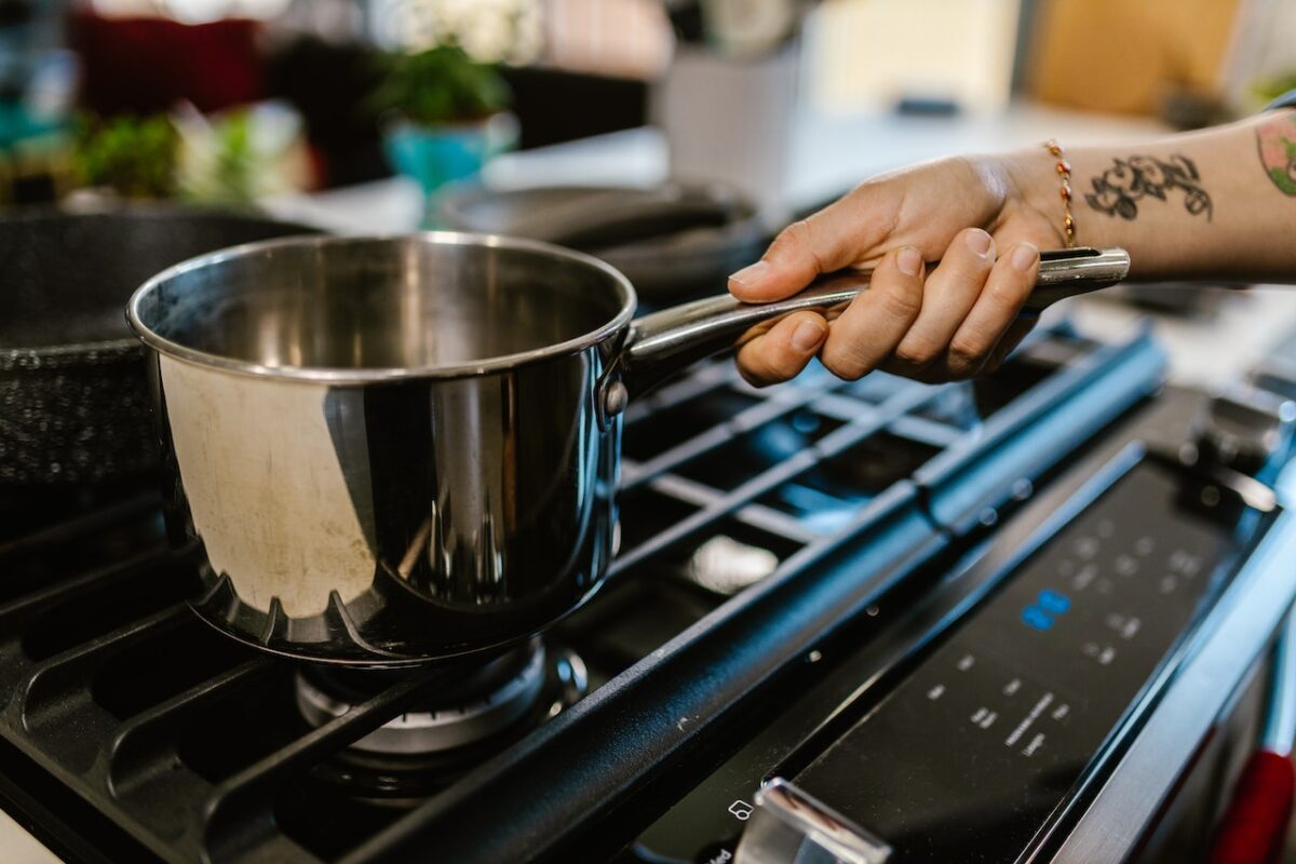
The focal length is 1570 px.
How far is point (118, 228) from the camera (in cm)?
78.7
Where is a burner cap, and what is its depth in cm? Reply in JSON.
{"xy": [442, 718], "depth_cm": 57.7}
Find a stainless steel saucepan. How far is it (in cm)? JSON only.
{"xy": [416, 428], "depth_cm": 50.0}
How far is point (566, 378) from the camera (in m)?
0.524
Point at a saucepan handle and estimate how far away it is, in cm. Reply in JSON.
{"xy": [831, 298], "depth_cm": 56.9}
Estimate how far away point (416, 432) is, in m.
0.501
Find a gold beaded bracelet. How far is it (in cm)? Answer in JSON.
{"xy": [1064, 189], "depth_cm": 67.3}
